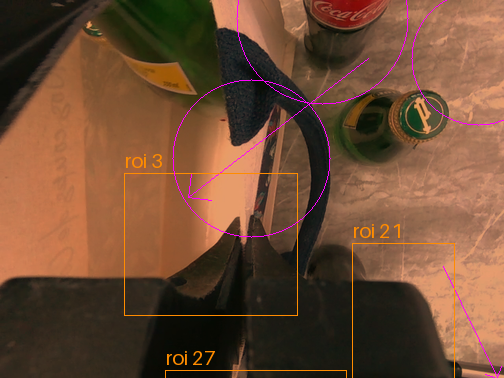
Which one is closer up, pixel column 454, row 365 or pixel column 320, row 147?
pixel column 320, row 147
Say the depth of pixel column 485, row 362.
35.2 cm
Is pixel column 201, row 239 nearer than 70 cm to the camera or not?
yep
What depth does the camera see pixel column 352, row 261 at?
33.1 cm
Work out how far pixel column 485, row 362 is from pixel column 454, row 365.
3.5 cm
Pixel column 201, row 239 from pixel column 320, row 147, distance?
27.2 cm
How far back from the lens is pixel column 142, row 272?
36.2 cm
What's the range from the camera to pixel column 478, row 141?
32.4 cm
